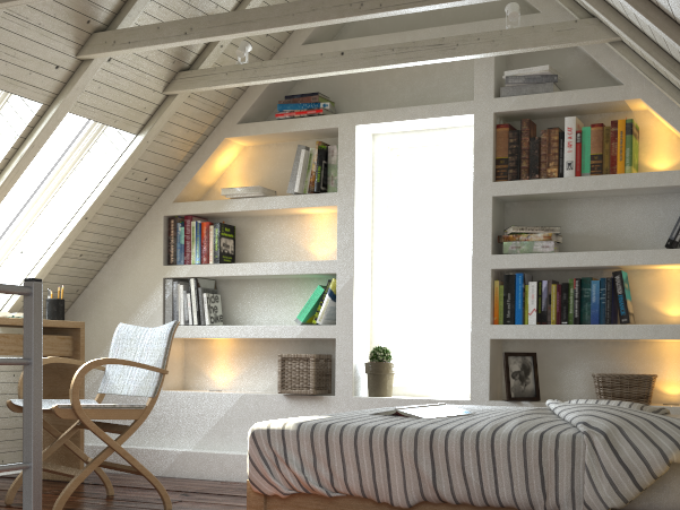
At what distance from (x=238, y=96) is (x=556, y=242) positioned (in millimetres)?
1816

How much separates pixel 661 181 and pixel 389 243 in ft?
4.66

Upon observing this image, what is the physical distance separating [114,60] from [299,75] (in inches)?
31.3

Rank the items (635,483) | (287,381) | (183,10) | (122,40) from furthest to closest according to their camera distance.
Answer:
(287,381)
(183,10)
(122,40)
(635,483)

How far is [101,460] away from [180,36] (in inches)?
66.8

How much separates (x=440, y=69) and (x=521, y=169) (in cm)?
73

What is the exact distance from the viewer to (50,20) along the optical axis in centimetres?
406

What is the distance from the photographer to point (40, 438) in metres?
2.39

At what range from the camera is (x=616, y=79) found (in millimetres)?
4532

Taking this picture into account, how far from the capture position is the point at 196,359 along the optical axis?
5.48 m

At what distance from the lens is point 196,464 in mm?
5094

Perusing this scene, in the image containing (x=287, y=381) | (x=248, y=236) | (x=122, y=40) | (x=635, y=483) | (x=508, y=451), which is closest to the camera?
(x=635, y=483)

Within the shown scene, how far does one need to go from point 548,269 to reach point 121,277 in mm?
2341

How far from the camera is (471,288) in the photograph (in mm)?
4938

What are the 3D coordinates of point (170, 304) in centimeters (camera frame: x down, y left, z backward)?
(27, 91, -535)

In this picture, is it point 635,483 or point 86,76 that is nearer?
point 635,483

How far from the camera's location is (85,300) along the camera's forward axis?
5598mm

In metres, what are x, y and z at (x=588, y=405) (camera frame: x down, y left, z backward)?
(0.46, -0.76, -2.99)

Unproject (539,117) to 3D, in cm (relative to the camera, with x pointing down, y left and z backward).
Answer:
(-63, -93, -473)

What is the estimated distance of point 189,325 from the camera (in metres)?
5.30

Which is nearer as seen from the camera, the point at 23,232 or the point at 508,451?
the point at 508,451

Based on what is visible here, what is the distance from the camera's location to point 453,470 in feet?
8.61

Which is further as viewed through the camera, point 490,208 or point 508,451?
point 490,208
